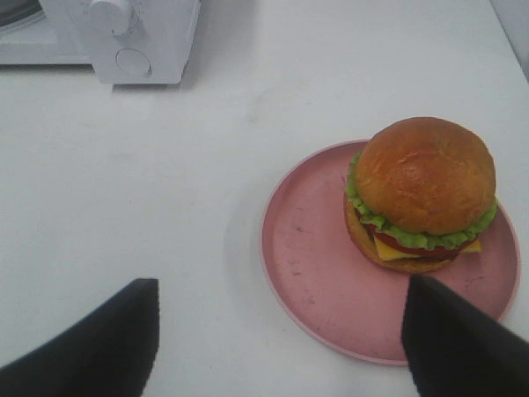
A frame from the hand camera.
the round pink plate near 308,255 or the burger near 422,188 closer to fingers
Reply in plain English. The burger is nearest.
